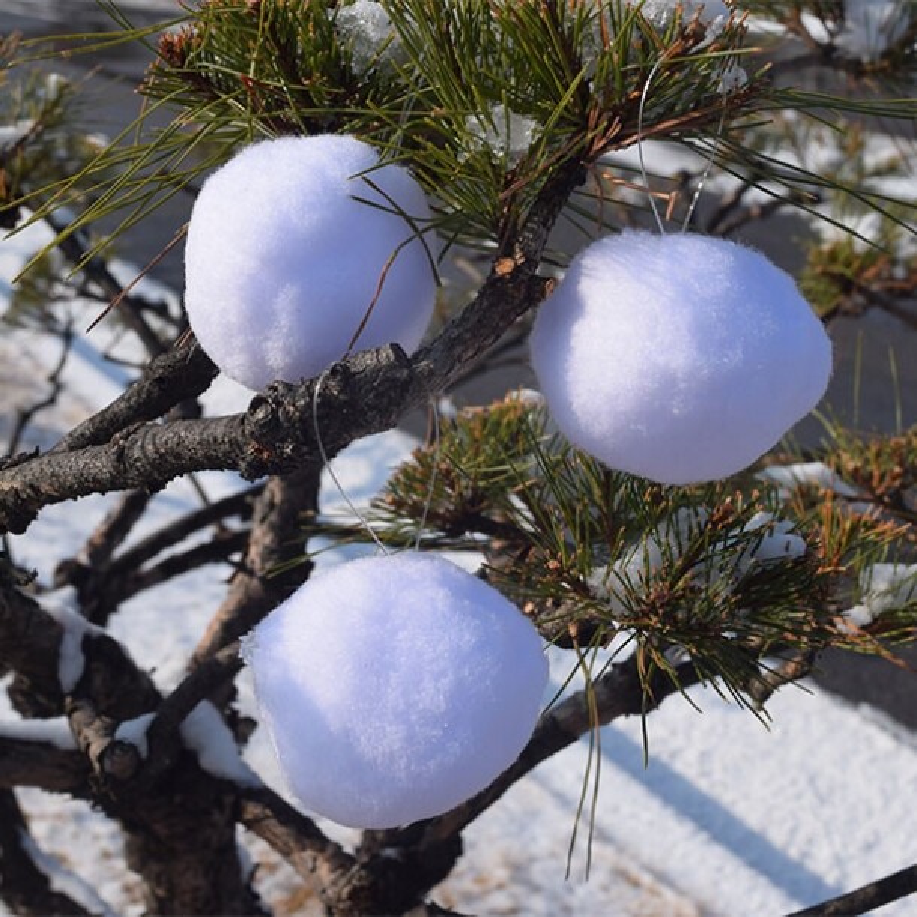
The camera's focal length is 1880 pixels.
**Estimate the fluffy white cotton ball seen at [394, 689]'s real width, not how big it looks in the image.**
About 70 mm across.

